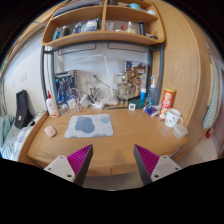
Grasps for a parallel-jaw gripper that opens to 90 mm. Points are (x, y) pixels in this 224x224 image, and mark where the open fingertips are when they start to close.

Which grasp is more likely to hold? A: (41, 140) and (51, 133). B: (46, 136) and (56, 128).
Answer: B

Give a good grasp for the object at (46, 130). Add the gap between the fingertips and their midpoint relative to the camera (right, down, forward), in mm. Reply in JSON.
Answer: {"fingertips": [[45, 134], [55, 127]], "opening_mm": 85, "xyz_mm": [-374, 119, 421]}

